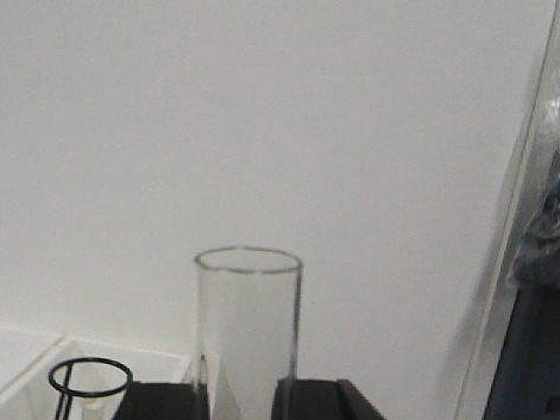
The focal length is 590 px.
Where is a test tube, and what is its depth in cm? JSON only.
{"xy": [247, 344], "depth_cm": 11.8}
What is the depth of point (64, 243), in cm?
68.1
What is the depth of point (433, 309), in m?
0.651
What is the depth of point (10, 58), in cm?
63.4
